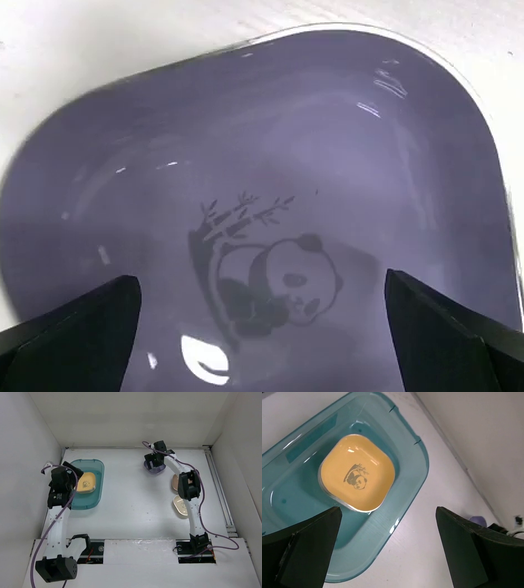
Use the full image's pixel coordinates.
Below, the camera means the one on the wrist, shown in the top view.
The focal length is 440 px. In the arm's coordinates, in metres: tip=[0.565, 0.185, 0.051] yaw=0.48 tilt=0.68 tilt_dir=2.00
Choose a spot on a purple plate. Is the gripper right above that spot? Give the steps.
Purple plate: pixel (253, 145)
Where the gripper would land: (262, 265)
Offset right in the image ≈ -0.002 m
Offset up in the image ≈ 0.045 m
Image right, in the arm's axes = (cos(yaw), sin(yaw)) = (cos(0.48), sin(0.48)) = (0.887, 0.462)
Image up, in the arm's axes = (-sin(yaw), cos(yaw)) = (-0.462, 0.887)
Move = offset right × image right + offset up × image up = -0.002 × (0.887, 0.462) + 0.045 × (-0.462, 0.887) = (-0.023, 0.039) m
New position = tip + move = (0.565, 0.185) + (-0.023, 0.039) = (0.542, 0.224) m
Distance to move = √((-0.023)² + 0.039²) = 0.045 m
Lined up (within 0.02 m)? 0.045 ≥ 0.02, so no
